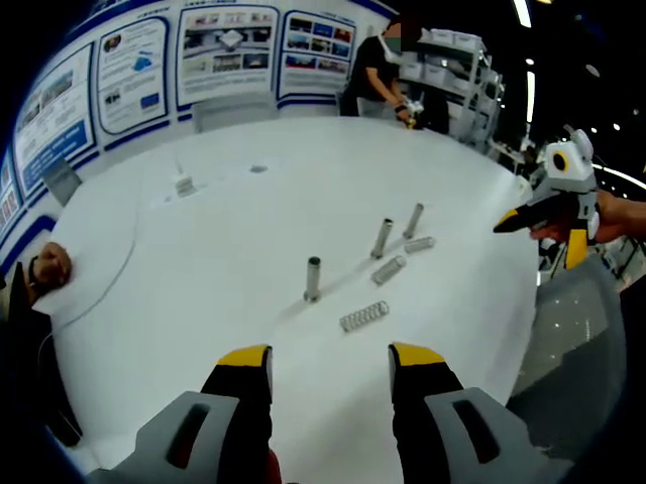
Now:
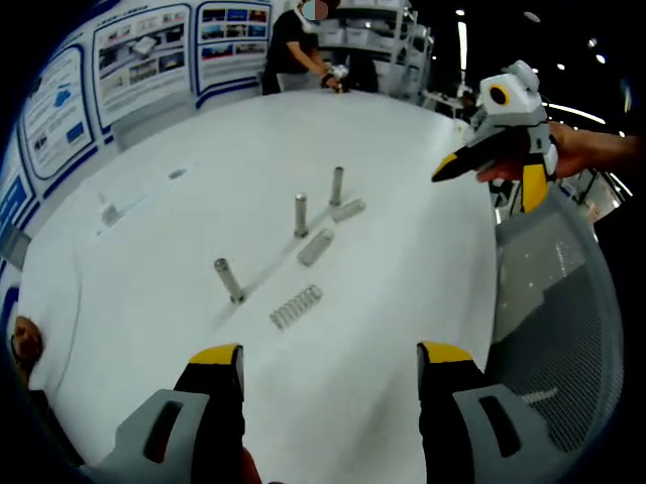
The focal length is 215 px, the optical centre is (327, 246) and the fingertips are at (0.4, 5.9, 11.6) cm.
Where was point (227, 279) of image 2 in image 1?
[313, 277]
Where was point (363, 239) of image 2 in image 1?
[429, 273]
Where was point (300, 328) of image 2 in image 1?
[363, 336]
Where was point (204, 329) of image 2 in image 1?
[272, 319]
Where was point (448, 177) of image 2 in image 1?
[507, 231]
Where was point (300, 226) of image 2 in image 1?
[378, 248]
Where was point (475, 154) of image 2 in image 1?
[532, 213]
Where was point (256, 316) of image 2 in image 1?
[326, 317]
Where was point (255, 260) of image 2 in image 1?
[331, 268]
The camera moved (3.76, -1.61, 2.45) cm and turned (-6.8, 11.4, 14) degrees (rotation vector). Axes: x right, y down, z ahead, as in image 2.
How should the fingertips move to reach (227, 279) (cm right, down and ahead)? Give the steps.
Match in image 1: (313, 277)
Lens distortion: too large to triangulate
Depth by eye ≈ 16.3 cm
Right of the camera ≈ -8.2 cm
Down from the camera ≈ 2.8 cm
From the fingertips = (right, down, depth) - fingertips = (-8.2, 2.8, 16.3) - (0.4, 5.9, 11.6) = (-8.6, -3.1, 4.7) cm
Is that point where the fingertips would close? no
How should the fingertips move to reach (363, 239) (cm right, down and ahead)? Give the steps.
Match in image 1: (429, 273)
Lens distortion: too large to triangulate
Depth by eye ≈ 26.1 cm
Right of the camera = (x - centre x) * depth / focal length = (363 - 327) * 26.1 / 215 = 4.4 cm
Down from the camera = (y - centre y) * depth / focal length = (239 - 246) * 26.1 / 215 = -0.8 cm
From the fingertips = (right, down, depth) - fingertips = (4.4, -0.8, 26.1) - (0.4, 5.9, 11.6) = (4.0, -6.7, 14.5) cm
Is that point where the fingertips would close? no
